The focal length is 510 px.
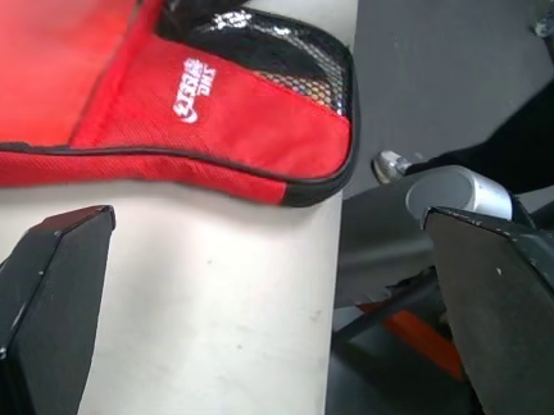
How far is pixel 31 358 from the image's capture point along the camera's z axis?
0.202 feet

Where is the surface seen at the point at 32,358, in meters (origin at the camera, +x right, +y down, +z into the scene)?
(-0.031, 0.019, 0.062)

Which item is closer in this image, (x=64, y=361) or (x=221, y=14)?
(x=64, y=361)

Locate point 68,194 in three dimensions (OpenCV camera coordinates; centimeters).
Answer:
(-8.6, -0.5, 20.2)

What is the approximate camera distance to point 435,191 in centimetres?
44.1

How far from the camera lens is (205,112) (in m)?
0.218

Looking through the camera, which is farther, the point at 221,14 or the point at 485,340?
the point at 221,14

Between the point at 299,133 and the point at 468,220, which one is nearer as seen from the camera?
the point at 468,220

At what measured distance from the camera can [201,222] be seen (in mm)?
218

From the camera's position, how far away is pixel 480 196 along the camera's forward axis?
0.406 metres

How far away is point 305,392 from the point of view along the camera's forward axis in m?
0.192

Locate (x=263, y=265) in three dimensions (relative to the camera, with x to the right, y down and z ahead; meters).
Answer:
(-0.006, 0.025, 0.216)

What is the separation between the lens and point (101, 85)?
0.692 feet

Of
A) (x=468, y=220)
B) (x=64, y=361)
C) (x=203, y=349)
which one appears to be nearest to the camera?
(x=64, y=361)

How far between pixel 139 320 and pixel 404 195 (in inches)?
12.87

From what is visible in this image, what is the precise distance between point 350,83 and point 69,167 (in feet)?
0.470

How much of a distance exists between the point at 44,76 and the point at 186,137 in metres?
0.072

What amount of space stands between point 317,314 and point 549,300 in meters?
0.145

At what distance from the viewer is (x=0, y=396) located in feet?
0.192

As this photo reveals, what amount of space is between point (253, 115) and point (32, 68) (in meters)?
0.102

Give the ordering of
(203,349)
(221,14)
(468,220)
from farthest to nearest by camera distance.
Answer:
1. (221,14)
2. (203,349)
3. (468,220)

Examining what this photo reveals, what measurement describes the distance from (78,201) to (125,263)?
0.110ft

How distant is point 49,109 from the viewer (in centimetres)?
20.3
